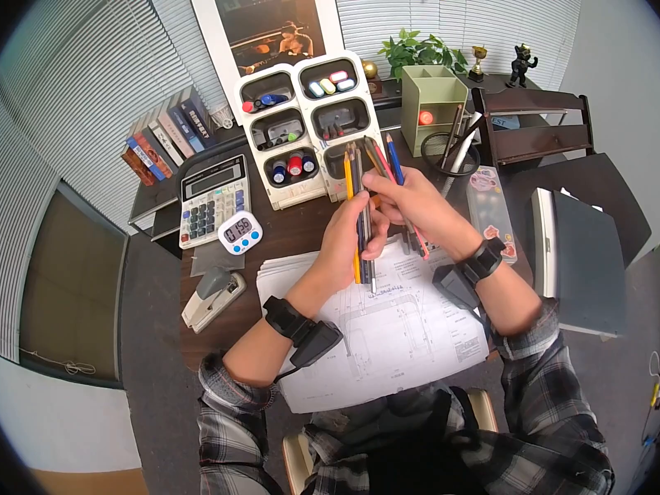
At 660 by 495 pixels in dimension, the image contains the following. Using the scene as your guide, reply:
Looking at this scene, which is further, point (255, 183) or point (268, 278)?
point (255, 183)

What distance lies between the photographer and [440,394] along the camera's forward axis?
0.430 metres

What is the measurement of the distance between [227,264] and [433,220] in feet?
1.034

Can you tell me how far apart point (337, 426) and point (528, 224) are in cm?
60.4

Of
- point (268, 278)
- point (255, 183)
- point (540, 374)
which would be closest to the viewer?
point (540, 374)

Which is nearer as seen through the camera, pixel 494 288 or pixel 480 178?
pixel 494 288

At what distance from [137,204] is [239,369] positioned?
3.075 ft

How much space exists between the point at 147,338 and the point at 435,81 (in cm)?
165.9

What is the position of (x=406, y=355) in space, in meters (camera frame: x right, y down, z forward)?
(0.098, 0.141, 0.296)

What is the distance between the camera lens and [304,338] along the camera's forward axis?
289mm

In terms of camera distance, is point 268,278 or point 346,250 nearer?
point 346,250

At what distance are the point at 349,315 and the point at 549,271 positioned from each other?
0.396 meters

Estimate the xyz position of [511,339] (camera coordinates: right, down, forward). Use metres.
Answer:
(0.228, 0.119, 0.244)

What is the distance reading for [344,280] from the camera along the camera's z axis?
0.988 feet

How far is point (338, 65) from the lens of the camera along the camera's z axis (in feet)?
0.959

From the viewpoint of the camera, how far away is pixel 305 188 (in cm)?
39.9

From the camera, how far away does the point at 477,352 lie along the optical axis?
28.4 centimetres

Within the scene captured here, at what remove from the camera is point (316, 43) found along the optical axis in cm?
70.7

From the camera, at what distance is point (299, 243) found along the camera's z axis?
1.291 feet

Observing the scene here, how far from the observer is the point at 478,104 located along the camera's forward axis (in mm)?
460

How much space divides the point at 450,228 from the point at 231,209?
349 millimetres

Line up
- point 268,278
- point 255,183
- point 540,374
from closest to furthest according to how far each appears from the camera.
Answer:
point 540,374, point 268,278, point 255,183

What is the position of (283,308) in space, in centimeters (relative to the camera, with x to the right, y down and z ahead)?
(-5.4, 7.1, 28.6)
